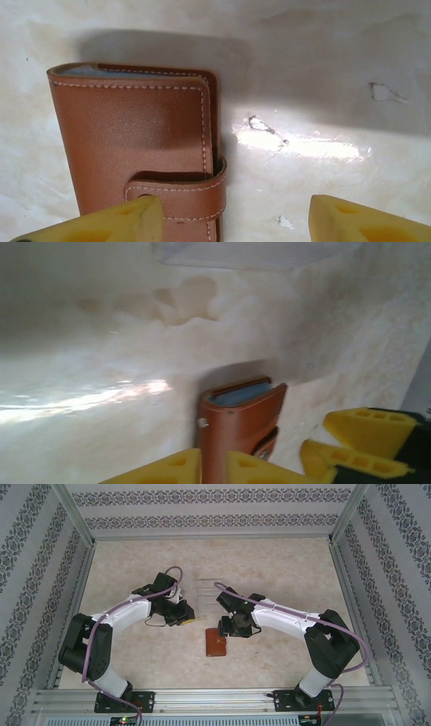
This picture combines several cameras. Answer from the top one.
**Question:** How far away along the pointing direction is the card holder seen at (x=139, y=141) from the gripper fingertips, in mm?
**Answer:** approx. 28 mm

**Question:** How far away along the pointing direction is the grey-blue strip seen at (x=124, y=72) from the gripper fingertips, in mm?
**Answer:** approx. 46 mm

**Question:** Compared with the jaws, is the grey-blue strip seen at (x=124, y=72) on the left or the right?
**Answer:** left

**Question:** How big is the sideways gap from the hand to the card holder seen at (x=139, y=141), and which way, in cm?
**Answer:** left 3.9 cm

